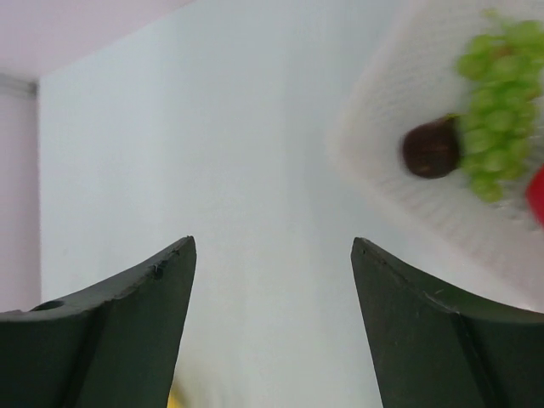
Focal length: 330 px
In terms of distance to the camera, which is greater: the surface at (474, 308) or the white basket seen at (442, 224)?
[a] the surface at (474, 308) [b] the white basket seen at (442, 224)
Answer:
b
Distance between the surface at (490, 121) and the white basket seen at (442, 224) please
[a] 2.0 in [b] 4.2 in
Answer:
b
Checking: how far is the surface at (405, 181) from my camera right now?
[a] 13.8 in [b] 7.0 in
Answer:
a
